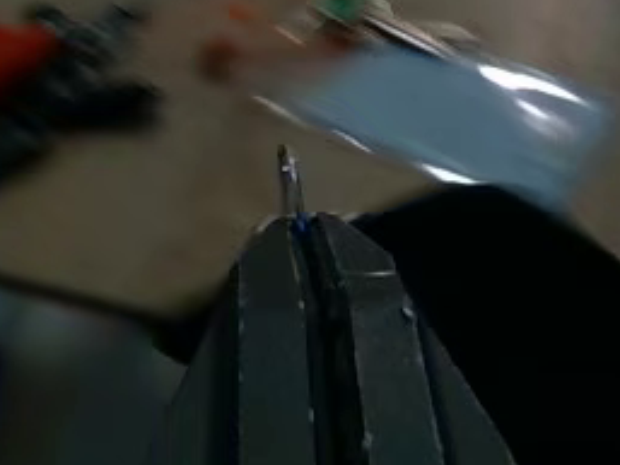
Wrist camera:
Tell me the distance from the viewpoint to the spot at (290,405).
3.1 inches or so.
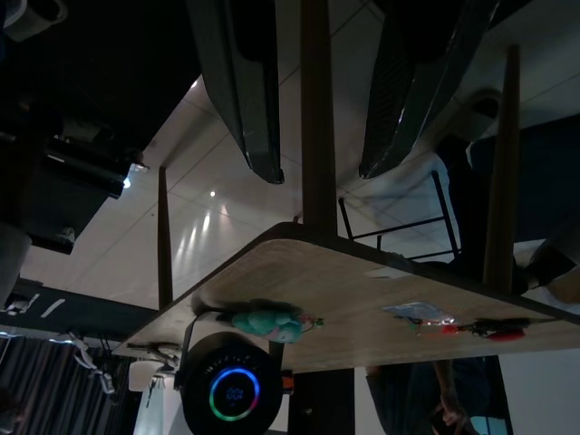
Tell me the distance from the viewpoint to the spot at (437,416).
43.4 inches or so.
